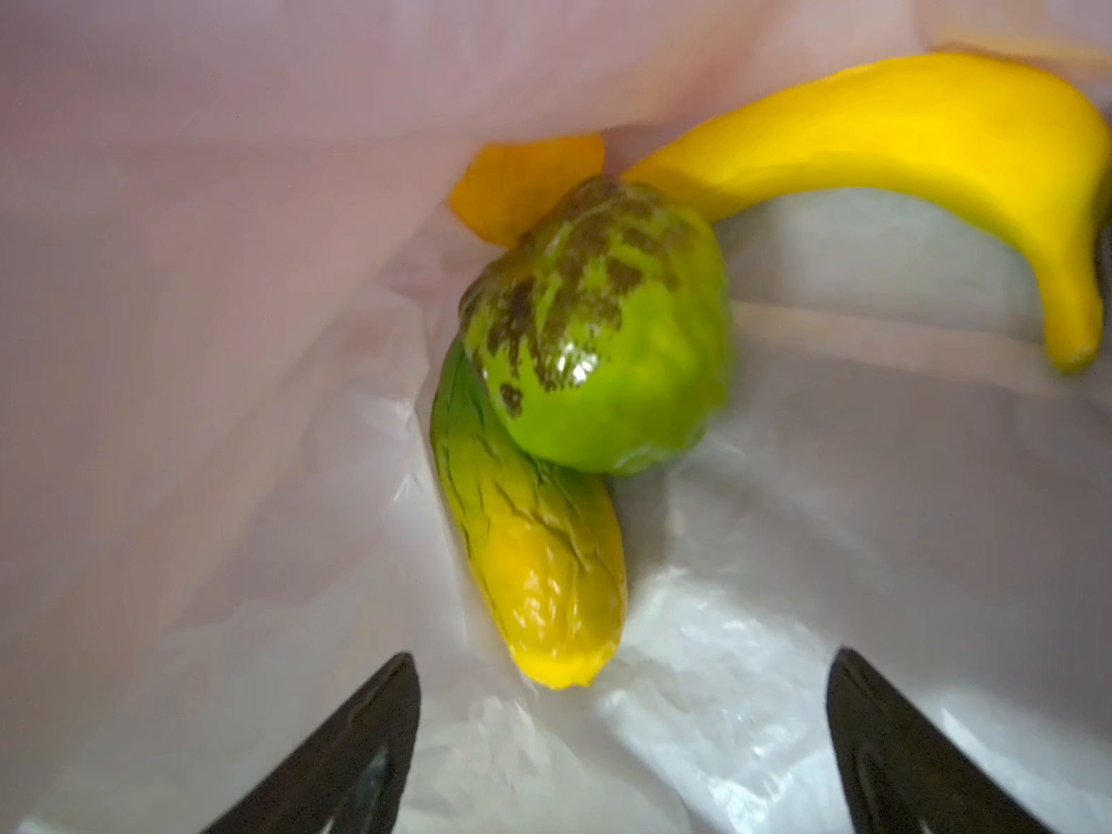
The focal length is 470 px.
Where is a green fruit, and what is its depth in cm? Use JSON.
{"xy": [594, 317], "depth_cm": 11.0}
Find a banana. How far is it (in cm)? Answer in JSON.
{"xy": [974, 133], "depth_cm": 12.2}
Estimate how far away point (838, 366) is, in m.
0.150
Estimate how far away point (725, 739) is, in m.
0.151
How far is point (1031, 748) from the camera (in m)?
0.120
